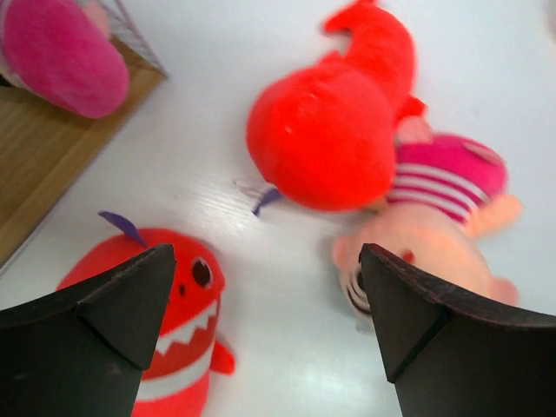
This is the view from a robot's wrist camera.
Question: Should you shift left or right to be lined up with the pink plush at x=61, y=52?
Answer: Left.

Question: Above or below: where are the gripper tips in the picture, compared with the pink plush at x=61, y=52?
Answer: Below.

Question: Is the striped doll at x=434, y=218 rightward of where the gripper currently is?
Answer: Yep.

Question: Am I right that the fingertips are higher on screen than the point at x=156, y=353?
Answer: Yep.

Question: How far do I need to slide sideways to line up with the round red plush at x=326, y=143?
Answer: 3.8 centimetres right.

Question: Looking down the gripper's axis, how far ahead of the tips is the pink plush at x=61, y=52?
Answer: 13.1 centimetres.

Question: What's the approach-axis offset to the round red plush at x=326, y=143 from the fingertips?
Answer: 10.2 centimetres.

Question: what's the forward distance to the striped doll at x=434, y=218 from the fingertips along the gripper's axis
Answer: 6.8 centimetres.

